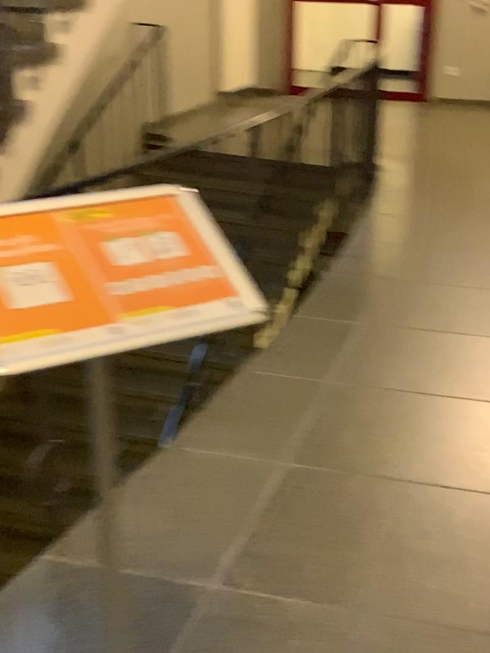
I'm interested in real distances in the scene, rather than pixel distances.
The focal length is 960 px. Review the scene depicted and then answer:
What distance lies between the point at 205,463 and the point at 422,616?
927 mm

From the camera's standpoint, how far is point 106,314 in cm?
142

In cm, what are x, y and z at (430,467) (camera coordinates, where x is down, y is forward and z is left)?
(44, 292, -58)

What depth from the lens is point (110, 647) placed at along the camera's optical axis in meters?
2.12

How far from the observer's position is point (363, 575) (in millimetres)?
2398

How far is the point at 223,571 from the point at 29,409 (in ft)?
2.20

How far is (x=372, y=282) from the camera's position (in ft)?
15.2

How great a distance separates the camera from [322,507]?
2706mm

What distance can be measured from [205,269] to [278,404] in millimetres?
1853

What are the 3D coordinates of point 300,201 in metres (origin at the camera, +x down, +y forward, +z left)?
(-0.61, 4.69, -0.27)

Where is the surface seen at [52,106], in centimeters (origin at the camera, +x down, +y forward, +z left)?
(-82, 367, 72)

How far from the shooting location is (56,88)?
12.1 ft

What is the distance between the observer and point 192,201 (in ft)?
5.34

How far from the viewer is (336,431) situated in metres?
3.16

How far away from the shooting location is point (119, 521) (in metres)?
2.62
